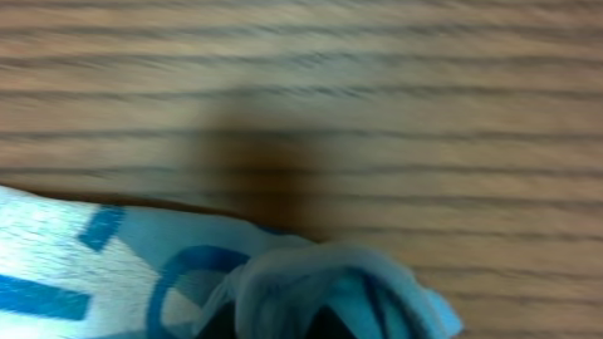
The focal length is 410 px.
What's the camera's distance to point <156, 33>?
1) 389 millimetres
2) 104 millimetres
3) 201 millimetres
2) 104 millimetres
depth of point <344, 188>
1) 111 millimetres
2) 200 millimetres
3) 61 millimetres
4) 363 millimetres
1) 111 millimetres
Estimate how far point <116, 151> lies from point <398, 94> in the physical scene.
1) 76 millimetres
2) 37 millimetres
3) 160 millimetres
1) 76 millimetres
